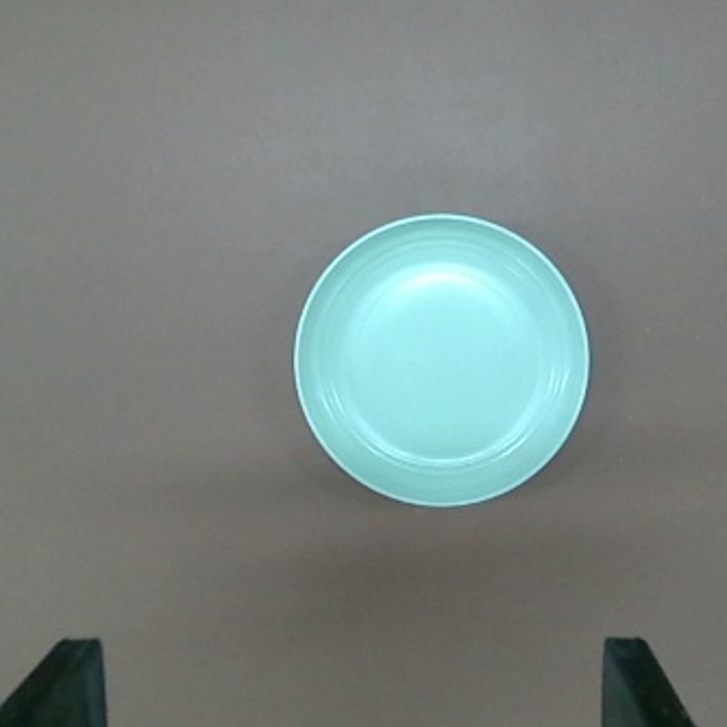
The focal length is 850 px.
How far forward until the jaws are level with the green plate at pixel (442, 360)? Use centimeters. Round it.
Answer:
42 cm
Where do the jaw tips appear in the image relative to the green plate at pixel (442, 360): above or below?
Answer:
Below
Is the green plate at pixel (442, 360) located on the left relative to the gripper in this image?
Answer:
No
